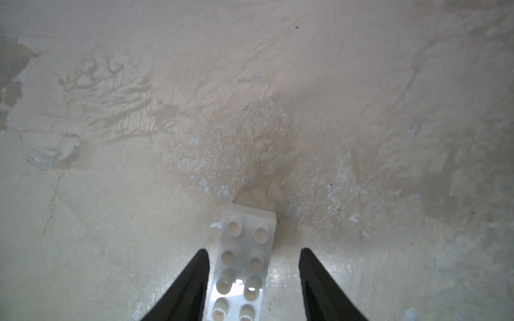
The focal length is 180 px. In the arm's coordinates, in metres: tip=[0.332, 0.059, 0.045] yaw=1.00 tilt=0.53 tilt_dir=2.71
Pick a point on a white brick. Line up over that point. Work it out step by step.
White brick: at (248, 230)
Going straight down, the gripper lands at: (256, 253)
Error right in the image ≈ -0.005 m
Error up in the image ≈ 0.012 m
Image right, in the arm's axes = (cos(yaw), sin(yaw)) = (cos(1.00), sin(1.00)) = (0.540, 0.841)
Image up, in the arm's axes = (-sin(yaw), cos(yaw)) = (-0.841, 0.540)
Move = error right · image right + error up · image up = -0.005 · (0.540, 0.841) + 0.012 · (-0.841, 0.540) = (-0.013, 0.002) m
Target = tip + move = (0.332, 0.059) + (-0.013, 0.002) = (0.319, 0.061) m
Length of the move = √((-0.013)² + 0.002²) = 0.013 m
Lined up already (within 0.02 m)? 0.013 < 0.02, so yes
